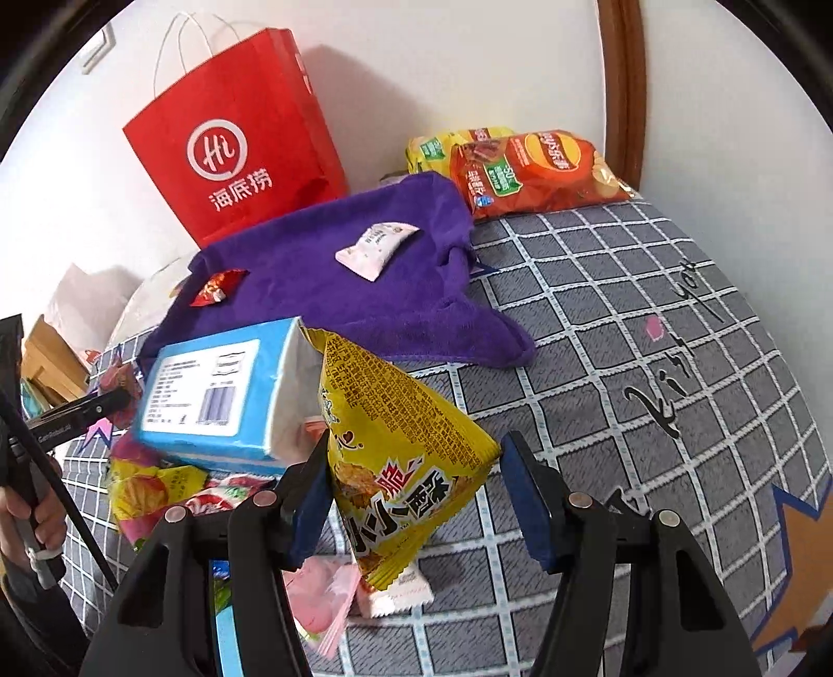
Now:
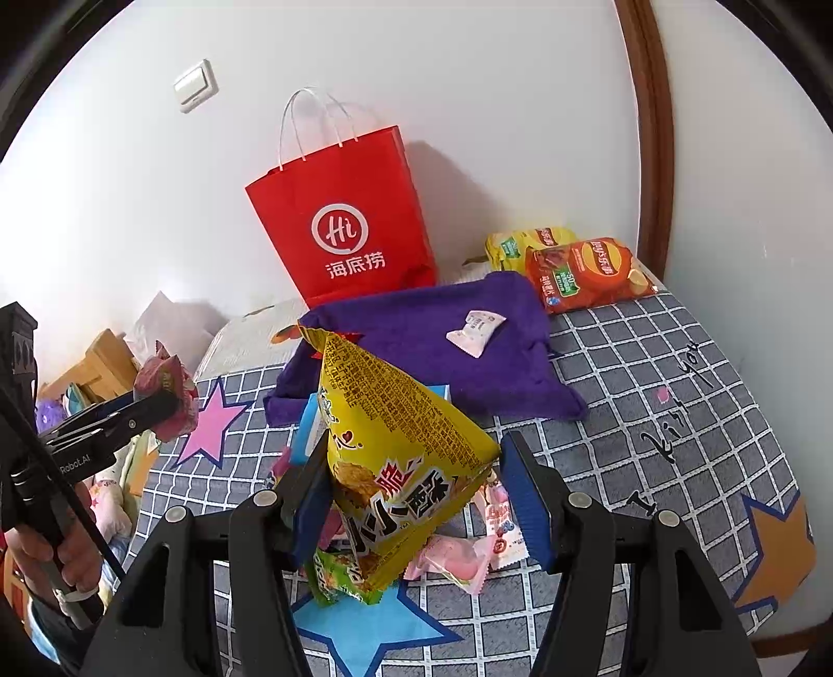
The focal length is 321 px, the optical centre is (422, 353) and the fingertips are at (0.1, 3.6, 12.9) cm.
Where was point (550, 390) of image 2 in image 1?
[472, 320]
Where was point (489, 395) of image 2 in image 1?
[386, 332]
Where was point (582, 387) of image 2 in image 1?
[526, 315]
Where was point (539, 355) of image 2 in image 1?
[455, 268]
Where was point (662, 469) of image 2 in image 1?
[660, 449]
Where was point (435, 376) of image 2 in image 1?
[321, 314]
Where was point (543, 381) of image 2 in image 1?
[462, 306]
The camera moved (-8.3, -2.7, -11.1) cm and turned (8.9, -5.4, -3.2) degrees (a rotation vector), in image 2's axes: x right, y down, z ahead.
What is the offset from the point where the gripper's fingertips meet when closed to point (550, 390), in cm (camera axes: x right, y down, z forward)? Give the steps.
In image 1: (472, 320)
Lens distortion: too large to triangulate
Depth ~ 30.2 cm
Right of the camera ~ 12.8 cm
Down from the camera ~ 3.7 cm
Offset = (right, down, depth) - fingertips = (12.8, 3.7, 30.2) - (0.1, 3.6, 12.9) = (12.7, 0.1, 17.3) cm
Is that point where the fingertips would close? no
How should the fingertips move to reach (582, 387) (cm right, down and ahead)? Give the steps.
In image 1: (526, 315)
Lens distortion: too large to triangulate
Depth ~ 32.7 cm
Right of the camera ~ 18.0 cm
Down from the camera ~ 3.8 cm
Offset = (right, down, depth) - fingertips = (18.0, 3.8, 32.7) - (0.1, 3.6, 12.9) = (17.9, 0.2, 19.8) cm
Is that point where the fingertips would close? no
